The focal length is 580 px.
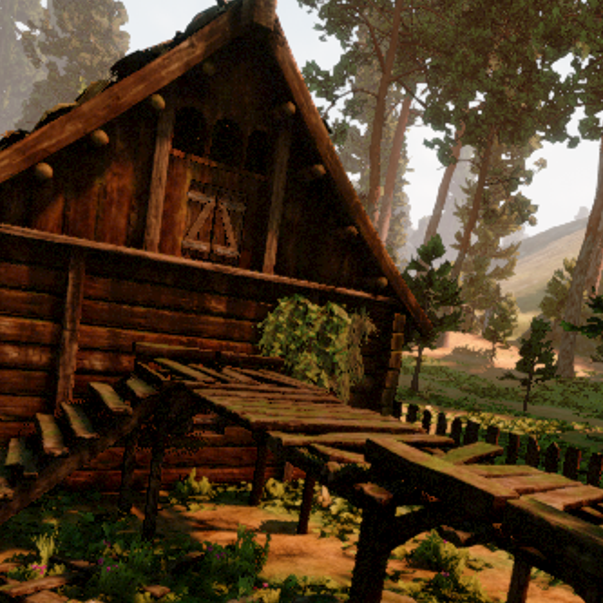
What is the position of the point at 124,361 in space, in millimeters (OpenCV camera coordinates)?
(-2701, 945, 8831)

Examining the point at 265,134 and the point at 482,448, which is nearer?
the point at 482,448

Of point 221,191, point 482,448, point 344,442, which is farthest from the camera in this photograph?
point 221,191

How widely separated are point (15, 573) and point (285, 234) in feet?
22.7

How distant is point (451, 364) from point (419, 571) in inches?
1121

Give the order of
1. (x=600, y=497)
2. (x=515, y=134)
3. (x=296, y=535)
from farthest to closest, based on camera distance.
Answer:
(x=515, y=134), (x=296, y=535), (x=600, y=497)

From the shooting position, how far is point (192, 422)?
9358 millimetres

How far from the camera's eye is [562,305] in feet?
129

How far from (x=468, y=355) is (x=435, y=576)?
31729mm

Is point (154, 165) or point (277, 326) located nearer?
point (154, 165)

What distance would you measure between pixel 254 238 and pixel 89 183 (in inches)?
109

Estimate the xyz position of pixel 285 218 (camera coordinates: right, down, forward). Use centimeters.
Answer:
(-28, -141, 1056)

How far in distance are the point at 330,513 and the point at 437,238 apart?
16.8 meters

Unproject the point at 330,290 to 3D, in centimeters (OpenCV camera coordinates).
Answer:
(53, -15, 1055)

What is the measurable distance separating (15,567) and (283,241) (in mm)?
6830

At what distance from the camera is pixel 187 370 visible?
7145 mm

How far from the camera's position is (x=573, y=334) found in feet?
102

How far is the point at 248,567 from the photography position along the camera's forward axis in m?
5.63

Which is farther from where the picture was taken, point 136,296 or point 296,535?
point 136,296

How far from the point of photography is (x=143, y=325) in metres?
8.97

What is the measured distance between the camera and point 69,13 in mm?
75982

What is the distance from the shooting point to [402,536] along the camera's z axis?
315 centimetres

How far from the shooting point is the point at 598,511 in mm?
3674
